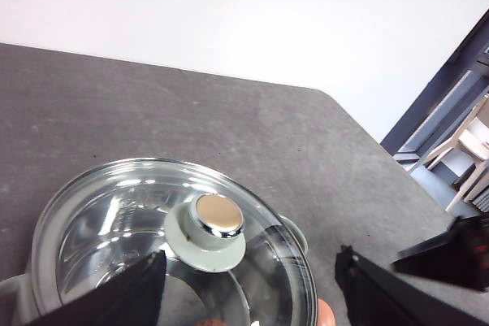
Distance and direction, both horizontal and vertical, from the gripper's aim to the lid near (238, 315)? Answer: 1.5 centimetres to the left; 19.2 centimetres down
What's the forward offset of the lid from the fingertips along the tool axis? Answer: ~20.1 centimetres
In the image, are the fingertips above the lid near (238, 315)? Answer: yes
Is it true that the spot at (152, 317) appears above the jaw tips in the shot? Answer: no
